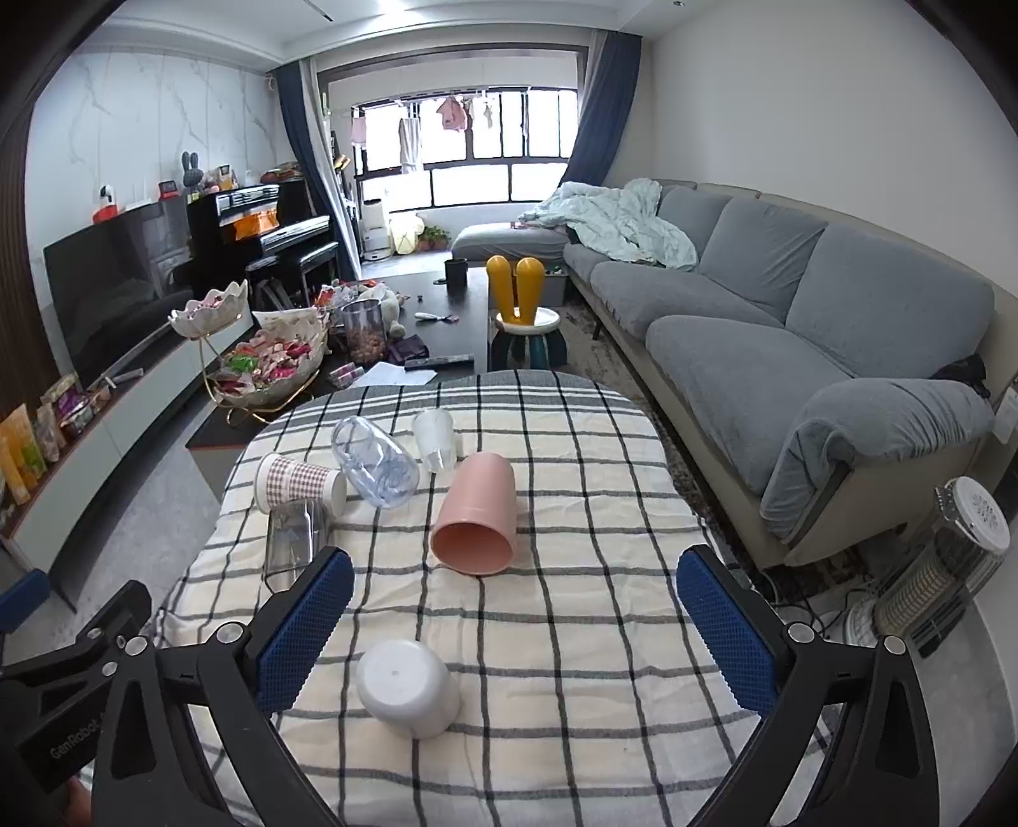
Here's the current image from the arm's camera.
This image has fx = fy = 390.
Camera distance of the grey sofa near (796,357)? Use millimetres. It's 890 millimetres away.
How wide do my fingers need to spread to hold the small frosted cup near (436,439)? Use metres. Roughly 0.046 metres.
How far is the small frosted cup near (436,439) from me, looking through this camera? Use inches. Roughly 17.3 inches from the viewpoint.
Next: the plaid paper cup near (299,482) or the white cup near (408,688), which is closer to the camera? It's the white cup.
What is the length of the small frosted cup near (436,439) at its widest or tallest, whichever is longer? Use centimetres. Estimated 8.0 centimetres.
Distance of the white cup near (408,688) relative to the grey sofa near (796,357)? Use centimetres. That's roughly 117.4 centimetres.
